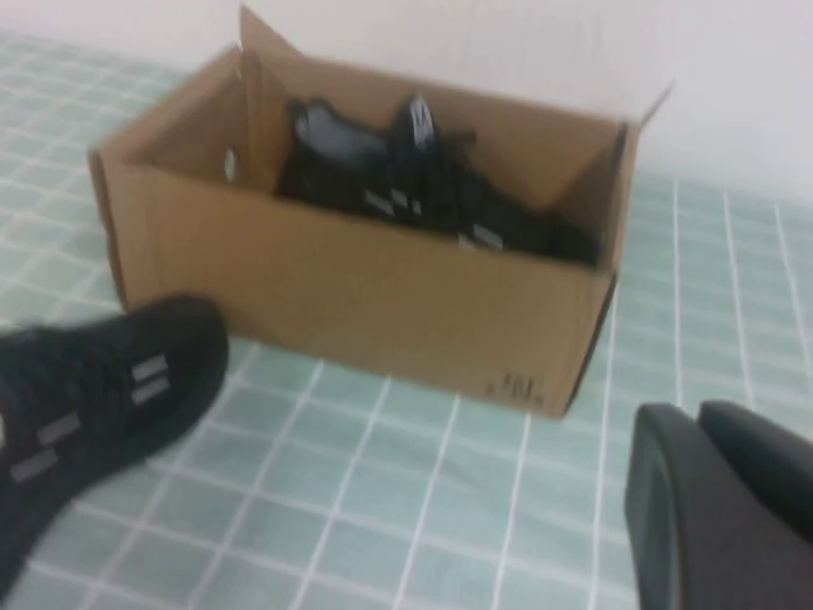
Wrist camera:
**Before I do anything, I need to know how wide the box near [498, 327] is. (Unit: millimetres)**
around 306 millimetres

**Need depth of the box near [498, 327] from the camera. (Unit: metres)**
around 0.437 metres

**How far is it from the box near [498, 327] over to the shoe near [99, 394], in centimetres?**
around 21.8 centimetres

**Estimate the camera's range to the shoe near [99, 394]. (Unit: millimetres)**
around 404 millimetres

